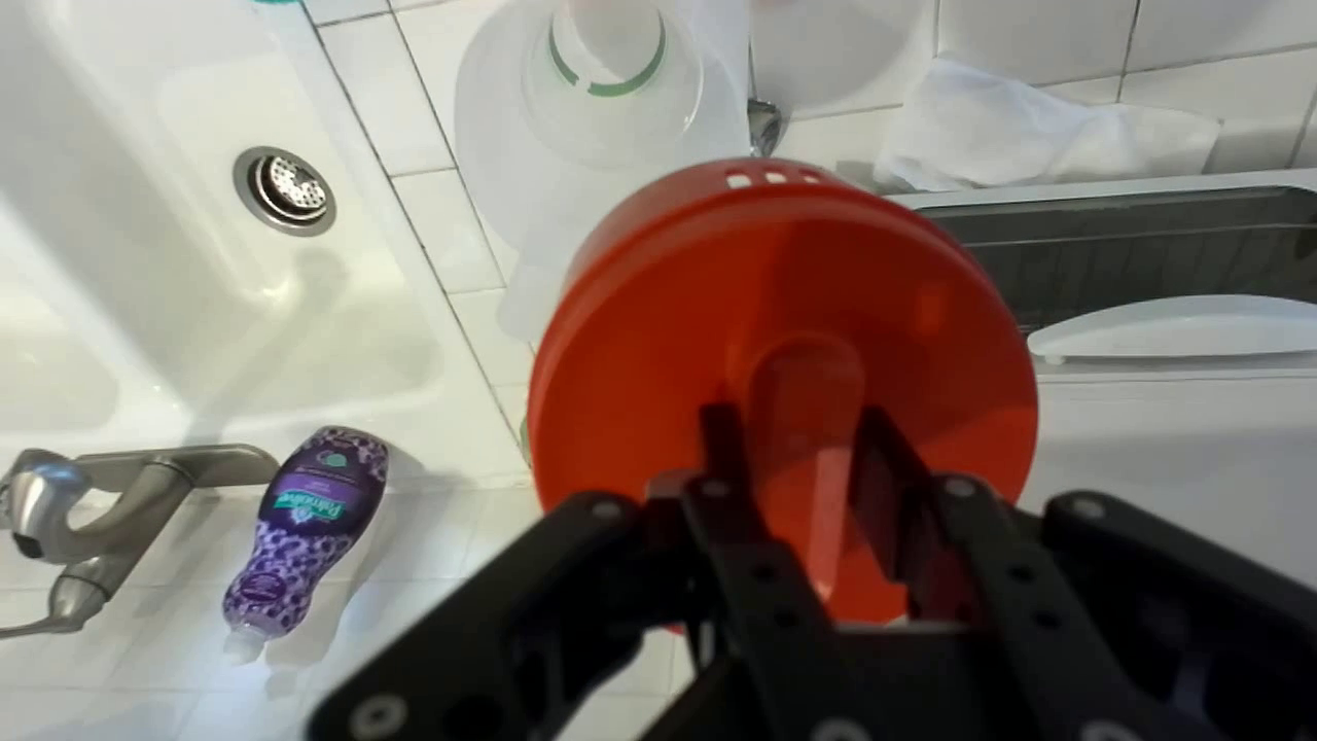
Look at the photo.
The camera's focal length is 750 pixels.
(1) Give an estimate of the overall length of the purple soap bottle at (306, 531). (in cm) Just the number.
Solution: 22.6
(2) how wide would u say the purple soap bottle at (306, 531) is
(in cm) Just the number.
Solution: 8.5
(3) which is nearer, the crumpled white sheet at (1029, 134) or the steel faucet at (149, 503)
Solution: crumpled white sheet
